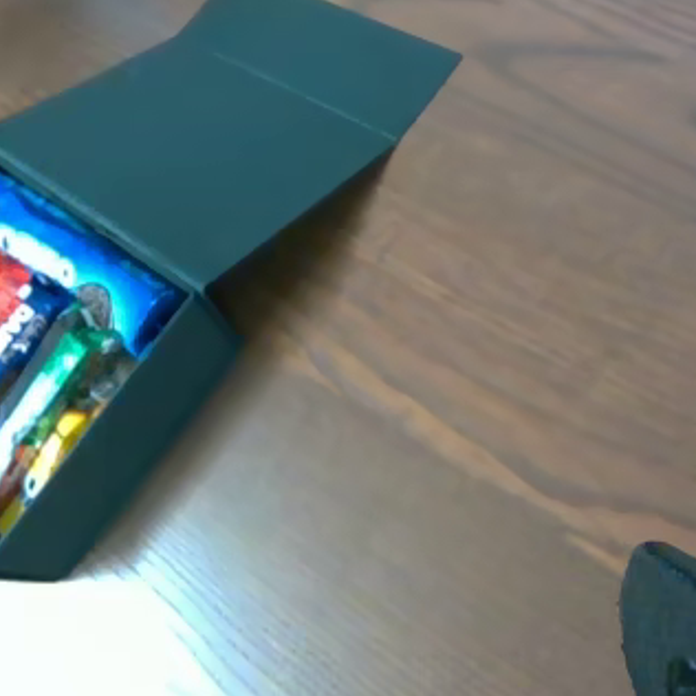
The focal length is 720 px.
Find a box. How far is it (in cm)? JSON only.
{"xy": [199, 144], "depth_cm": 45.1}
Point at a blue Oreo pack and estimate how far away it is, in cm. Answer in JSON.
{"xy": [131, 300], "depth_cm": 38.0}
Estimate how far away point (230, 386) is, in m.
0.43
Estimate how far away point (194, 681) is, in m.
0.38
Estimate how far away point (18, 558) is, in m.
0.36
